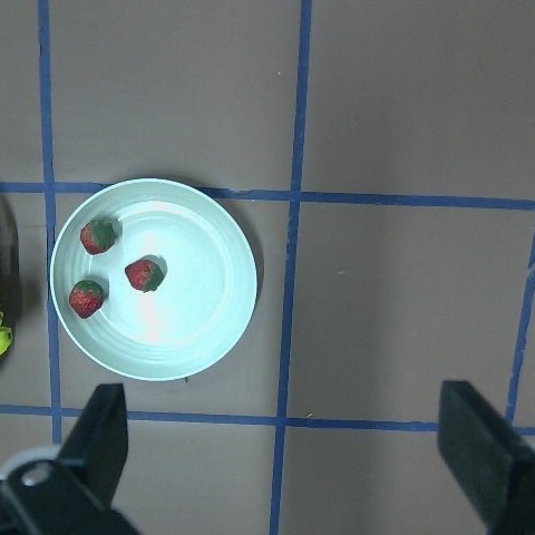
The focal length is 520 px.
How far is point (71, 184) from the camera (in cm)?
50.1
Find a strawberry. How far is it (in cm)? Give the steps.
Pixel: (87, 294)
Edges: (73, 309), (98, 284)
Size in the image = √((98 - 73)² + (309 - 284)²) = 35 px
Real size ≈ 3.3 cm
Distance from the camera = focal length × real size / size in the image = 520 × 3.3 / 35 = 49.0 cm
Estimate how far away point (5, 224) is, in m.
0.510
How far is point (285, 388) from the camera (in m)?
0.538
